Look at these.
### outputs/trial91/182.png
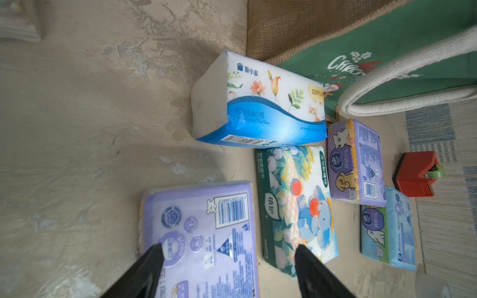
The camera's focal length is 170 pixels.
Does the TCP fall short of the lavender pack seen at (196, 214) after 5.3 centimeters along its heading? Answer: no
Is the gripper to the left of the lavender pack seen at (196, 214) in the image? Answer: no
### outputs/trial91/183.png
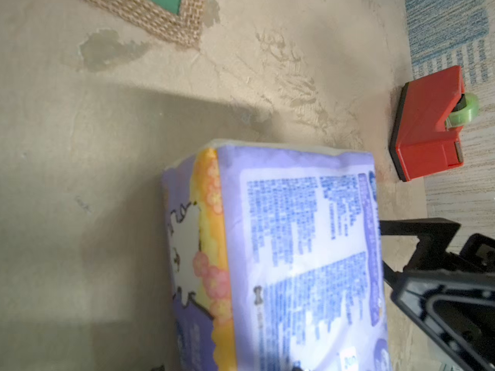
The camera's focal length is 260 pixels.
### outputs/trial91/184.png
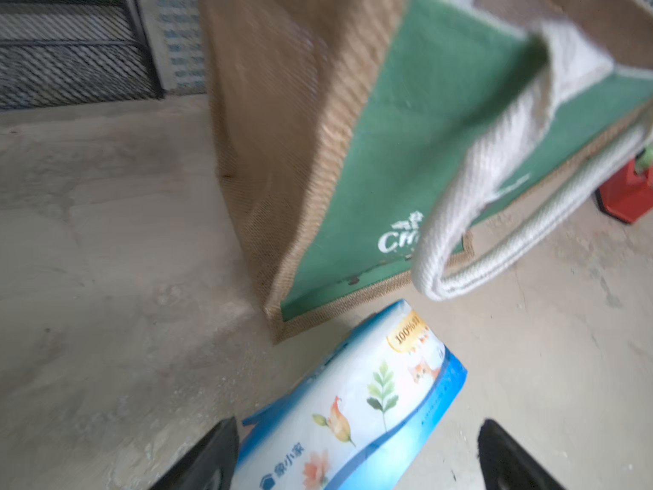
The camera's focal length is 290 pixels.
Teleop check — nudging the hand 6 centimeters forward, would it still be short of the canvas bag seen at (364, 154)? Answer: no
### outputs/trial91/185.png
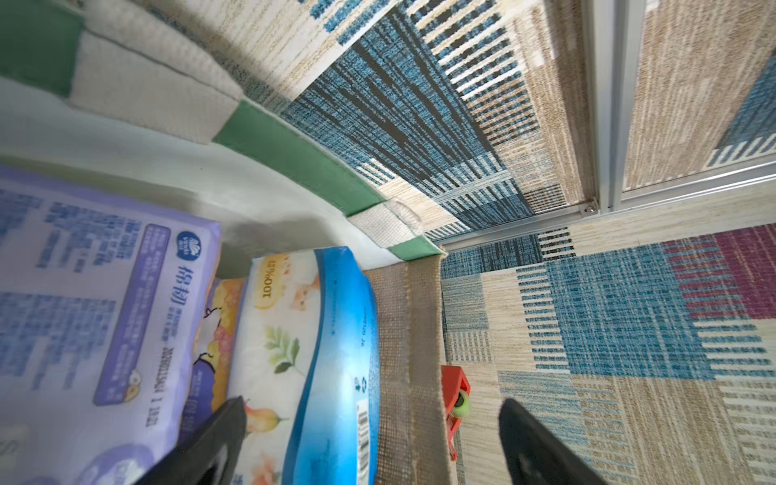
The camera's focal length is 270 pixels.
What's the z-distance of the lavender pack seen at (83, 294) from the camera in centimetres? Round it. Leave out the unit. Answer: 11
